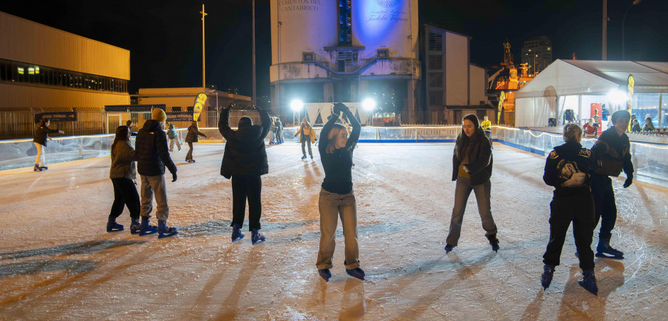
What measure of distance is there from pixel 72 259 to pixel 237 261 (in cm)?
193

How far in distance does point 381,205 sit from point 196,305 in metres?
5.06

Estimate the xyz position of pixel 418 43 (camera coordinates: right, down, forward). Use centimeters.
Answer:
(1009, -1399, 5843)

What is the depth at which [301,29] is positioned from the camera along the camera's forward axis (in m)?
52.7

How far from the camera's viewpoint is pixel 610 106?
71.4ft

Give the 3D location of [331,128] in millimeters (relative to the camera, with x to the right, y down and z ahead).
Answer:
(-27, -309, 4737)

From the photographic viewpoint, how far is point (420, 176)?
501 inches

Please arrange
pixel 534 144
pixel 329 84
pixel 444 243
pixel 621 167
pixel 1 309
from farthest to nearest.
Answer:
pixel 329 84 > pixel 534 144 > pixel 444 243 > pixel 621 167 > pixel 1 309

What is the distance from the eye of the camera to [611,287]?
180 inches

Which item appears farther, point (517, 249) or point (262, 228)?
point (262, 228)

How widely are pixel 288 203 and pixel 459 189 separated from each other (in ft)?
13.7

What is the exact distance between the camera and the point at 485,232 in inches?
265

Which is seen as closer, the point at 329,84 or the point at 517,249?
the point at 517,249

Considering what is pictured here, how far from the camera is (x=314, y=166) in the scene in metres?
15.5

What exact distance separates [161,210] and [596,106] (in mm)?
22902

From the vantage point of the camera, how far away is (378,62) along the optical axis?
5224 cm

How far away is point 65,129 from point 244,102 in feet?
137

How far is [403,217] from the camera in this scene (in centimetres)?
778

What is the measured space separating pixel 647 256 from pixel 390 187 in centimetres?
590

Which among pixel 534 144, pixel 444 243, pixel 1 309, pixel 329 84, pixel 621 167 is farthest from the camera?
pixel 329 84

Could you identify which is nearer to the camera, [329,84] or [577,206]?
[577,206]

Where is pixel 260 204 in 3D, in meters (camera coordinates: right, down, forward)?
(-0.97, 0.58, 6.42)

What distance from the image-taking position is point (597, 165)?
4.71m
